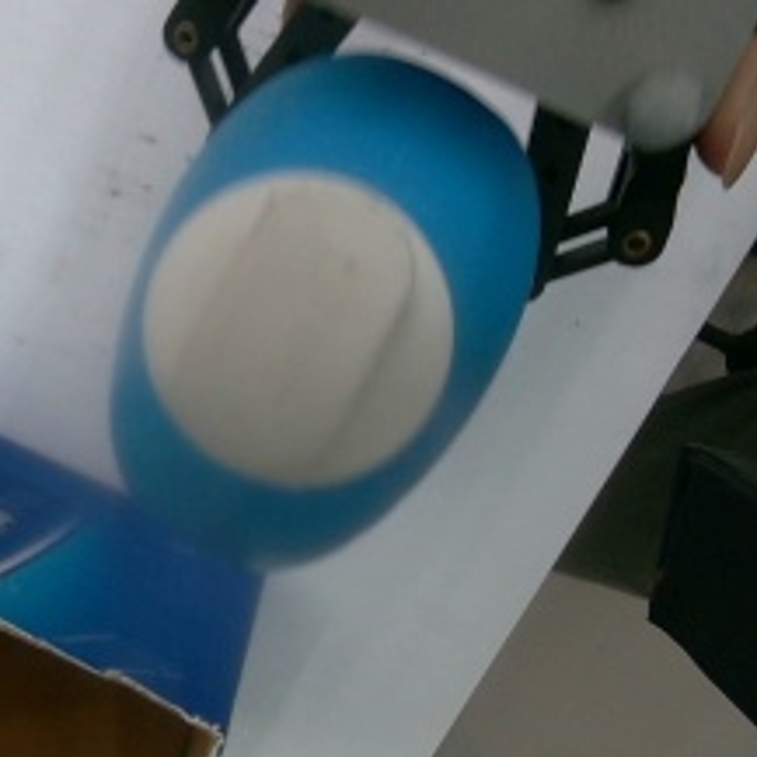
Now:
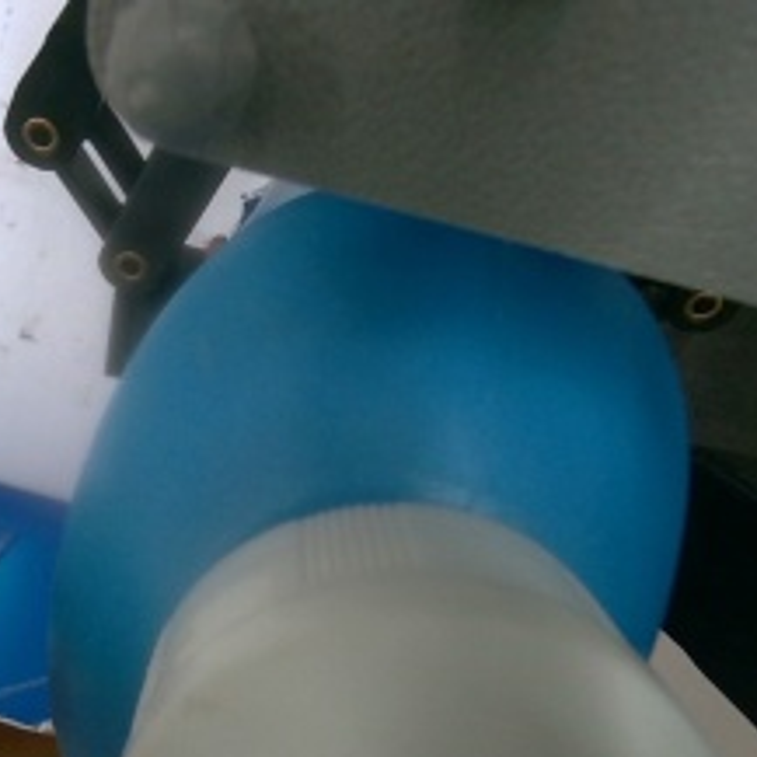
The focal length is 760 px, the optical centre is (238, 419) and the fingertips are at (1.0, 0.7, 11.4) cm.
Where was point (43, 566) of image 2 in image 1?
[107, 549]
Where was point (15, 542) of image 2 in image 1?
[79, 528]
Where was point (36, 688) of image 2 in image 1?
[108, 642]
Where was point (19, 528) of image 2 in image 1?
[86, 513]
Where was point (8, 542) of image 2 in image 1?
[72, 528]
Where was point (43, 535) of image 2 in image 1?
[105, 520]
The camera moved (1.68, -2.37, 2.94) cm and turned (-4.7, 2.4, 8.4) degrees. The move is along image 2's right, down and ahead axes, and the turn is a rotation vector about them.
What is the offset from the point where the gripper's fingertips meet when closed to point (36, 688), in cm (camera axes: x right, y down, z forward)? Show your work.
In image 1: (108, 642)
Lens distortion: small
Corrected for the turn = (108, 642) rotated by (4.7, -2.4, -8.4) degrees = (107, 596)
Disparity in y = 596 - 688 = -92 px
Pixels from centre = 596 - 419 = 177 px
Depth = (focal length * move down - pixels from centre * move ahead) / disparity = (760 * (-2.37) - 177 * 2.94) / (-92) = (-1801.2 - 520.38) / (-92) = -2321.58 / (-92) = 25.2 cm
Right of the camera = (x - centre x) * depth / focal length = (36 - 238) * 25.2 / 760 = -6.7 cm
Down from the camera = (y - centre y) * depth / focal length = (688 - 419) * 25.2 / 760 = 8.9 cm
From the fingertips = (right, down, depth) - fingertips = (-6.7, 8.9, 25.2) - (1.0, 0.7, 11.4) = (-7.7, 8.2, 13.8) cm
Would closing now pinch that exact spot? no
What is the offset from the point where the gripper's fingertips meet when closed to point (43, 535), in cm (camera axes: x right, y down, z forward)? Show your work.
In image 1: (105, 520)
Lens distortion: small
Corrected for the turn = (105, 520) rotated by (4.7, -2.4, -8.4) degrees = (85, 478)
Disparity in y = 478 - 535 = -57 px
Pixels from centre = 478 - 419 = 59 px
Depth = (focal length * move down - pixels from centre * move ahead) / disparity = (760 * (-2.37) - 59 * 2.94) / (-57) = (-1801.2 - 173.46) / (-57) = -1974.66 / (-57) = 34.6 cm
Right of the camera = (x - centre x) * depth / focal length = (43 - 238) * 34.6 / 760 = -8.9 cm
Down from the camera = (y - centre y) * depth / focal length = (535 - 419) * 34.6 / 760 = 5.3 cm
From the fingertips = (right, down, depth) - fingertips = (-8.9, 5.3, 34.6) - (1.0, 0.7, 11.4) = (-9.9, 4.6, 23.2) cm
Would closing now pinch that exact spot? no
